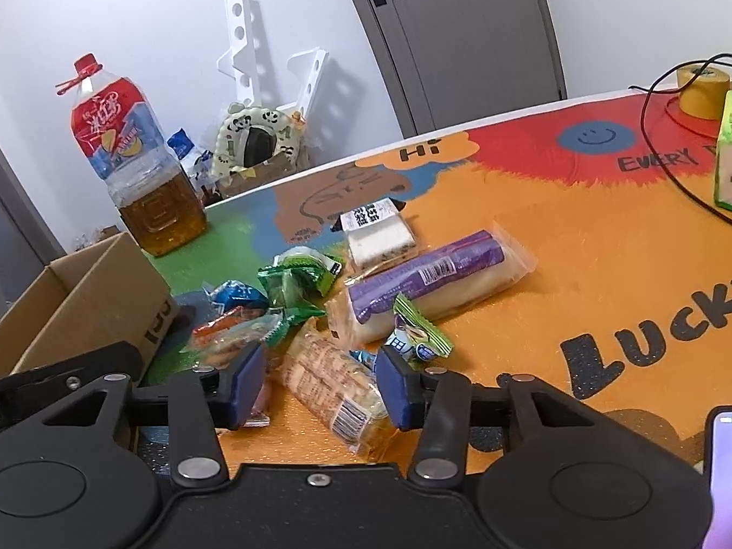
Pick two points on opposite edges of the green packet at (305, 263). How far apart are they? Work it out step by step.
Physical span ≈ 4.7 cm
Edges: (286, 251), (334, 281)
Apparent span = √((334 - 286)² + (281 - 251)²) = 57 px
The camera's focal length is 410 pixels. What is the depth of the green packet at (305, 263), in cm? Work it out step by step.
Distance = focal length · physical span / apparent span = 410 · 4.7 / 57 = 33.8 cm
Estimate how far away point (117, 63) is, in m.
1.807
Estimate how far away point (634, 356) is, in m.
0.166
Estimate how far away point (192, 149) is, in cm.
205.9
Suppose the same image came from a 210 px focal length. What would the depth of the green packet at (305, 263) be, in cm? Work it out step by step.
Distance = focal length · physical span / apparent span = 210 · 4.7 / 57 = 17.3 cm
